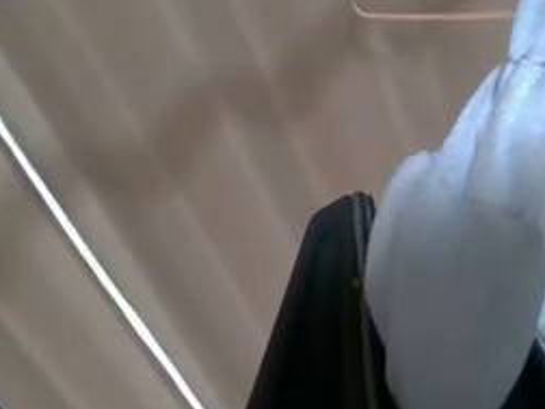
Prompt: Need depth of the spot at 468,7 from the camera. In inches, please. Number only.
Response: 30.5

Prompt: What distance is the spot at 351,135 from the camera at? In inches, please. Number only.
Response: 30.5

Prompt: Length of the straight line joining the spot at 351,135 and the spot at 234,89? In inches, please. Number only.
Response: 5.8

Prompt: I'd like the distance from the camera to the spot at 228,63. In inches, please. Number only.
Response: 27.1

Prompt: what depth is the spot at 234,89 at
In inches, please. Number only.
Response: 27.6

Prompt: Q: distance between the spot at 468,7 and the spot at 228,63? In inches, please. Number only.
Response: 11.2

